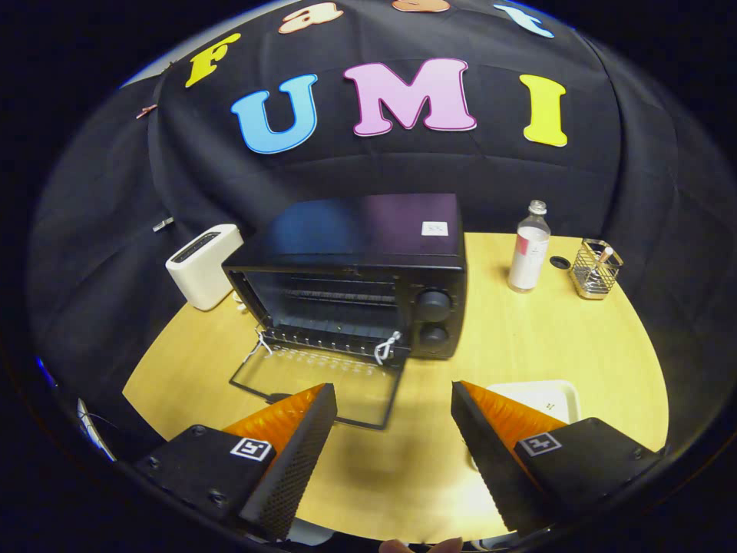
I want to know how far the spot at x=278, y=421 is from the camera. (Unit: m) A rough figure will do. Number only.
0.09
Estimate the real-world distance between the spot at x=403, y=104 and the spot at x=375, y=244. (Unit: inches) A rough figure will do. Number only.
23
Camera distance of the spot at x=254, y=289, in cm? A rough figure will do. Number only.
39
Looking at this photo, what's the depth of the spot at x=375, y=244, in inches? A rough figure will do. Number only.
11
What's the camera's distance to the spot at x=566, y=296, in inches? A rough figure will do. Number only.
15
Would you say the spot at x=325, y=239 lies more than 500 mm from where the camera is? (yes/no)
No.
